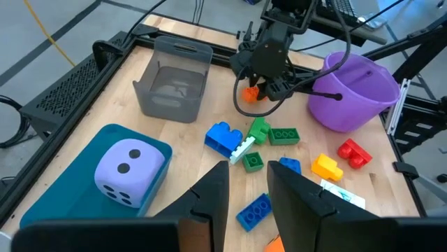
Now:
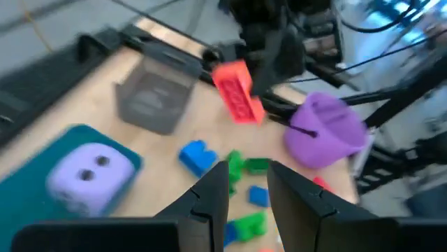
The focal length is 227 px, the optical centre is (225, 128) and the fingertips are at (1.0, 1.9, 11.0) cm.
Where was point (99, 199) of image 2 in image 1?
[138, 188]
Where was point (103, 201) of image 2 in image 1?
[142, 190]
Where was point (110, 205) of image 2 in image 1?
[149, 193]
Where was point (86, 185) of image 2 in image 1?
[124, 177]
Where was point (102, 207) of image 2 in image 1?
[142, 195]
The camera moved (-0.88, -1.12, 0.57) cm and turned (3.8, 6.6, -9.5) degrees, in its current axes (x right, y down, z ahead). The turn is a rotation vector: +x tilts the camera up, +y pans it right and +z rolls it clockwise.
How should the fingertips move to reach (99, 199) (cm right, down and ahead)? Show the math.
In image 1: (138, 188)
Lens distortion: small, but the point shifts too little to triangulate reliably
Depth: about 28.9 cm
Right of the camera: about -16.2 cm
Down from the camera: about 9.1 cm
Offset = (right, down, depth) - fingertips = (-16.2, 9.1, 28.9) - (1.0, 1.9, 11.0) = (-17.2, 7.2, 17.9) cm
Between the fingers? no
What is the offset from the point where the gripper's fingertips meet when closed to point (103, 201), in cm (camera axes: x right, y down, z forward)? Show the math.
In image 1: (142, 190)
Lens distortion: small
Corrected for the turn = (142, 190) rotated by (-3.8, -6.6, 9.5) degrees = (98, 192)
Disparity in y = 192 - 201 = -9 px, too small to triangulate
Depth: about 29.4 cm
Right of the camera: about -15.9 cm
Down from the camera: about 9.6 cm
Offset = (right, down, depth) - fingertips = (-15.9, 9.6, 29.4) - (1.0, 1.9, 11.0) = (-16.9, 7.7, 18.4) cm
Between the fingers? no
